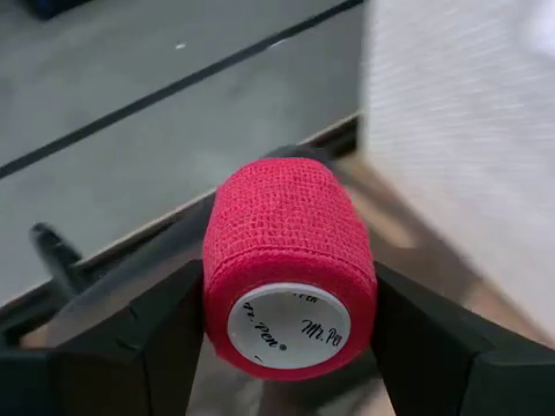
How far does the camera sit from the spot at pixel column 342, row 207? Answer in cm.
about 10.0 cm
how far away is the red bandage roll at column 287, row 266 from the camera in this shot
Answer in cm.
about 8.0 cm
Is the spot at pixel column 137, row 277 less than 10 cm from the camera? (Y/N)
N
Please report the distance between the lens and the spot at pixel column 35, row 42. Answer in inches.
about 77.4 in
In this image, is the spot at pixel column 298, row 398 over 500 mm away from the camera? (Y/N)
N
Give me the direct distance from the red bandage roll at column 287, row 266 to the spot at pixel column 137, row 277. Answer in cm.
about 22.5 cm
